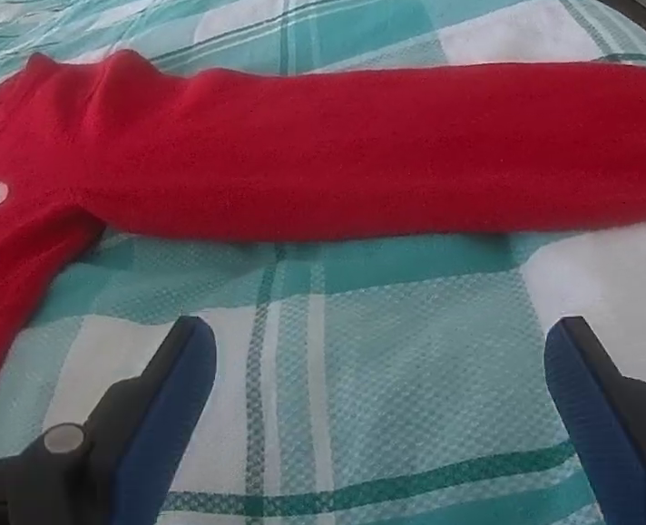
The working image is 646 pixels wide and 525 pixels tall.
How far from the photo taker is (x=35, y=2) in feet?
2.759

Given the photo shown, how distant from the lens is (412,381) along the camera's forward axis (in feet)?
0.555

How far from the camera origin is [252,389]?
18.1 centimetres

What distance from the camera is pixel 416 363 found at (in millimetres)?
173

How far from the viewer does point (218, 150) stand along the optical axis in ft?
0.904

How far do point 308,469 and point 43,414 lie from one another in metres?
0.101

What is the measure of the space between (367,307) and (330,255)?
0.118 ft

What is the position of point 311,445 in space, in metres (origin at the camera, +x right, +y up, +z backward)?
(-0.004, -0.056, -0.164)

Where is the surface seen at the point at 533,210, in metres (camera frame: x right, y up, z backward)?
(0.078, 0.018, -0.197)

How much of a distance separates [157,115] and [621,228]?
0.859 feet

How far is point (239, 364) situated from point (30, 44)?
0.608 metres

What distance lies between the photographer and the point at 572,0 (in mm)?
279

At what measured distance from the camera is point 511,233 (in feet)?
0.665

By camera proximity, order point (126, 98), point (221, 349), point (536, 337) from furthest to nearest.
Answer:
point (126, 98) > point (221, 349) > point (536, 337)

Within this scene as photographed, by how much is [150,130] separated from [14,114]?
171mm

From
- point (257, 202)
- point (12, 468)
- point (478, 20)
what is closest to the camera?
point (12, 468)

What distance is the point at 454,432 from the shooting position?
153mm

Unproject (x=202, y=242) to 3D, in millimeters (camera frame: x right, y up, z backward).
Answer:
(-56, 8, -256)

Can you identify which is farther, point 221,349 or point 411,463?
point 221,349

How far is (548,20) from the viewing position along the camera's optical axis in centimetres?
27.2

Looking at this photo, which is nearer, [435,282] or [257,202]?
[435,282]

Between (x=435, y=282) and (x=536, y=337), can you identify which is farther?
(x=435, y=282)

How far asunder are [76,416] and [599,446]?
167mm
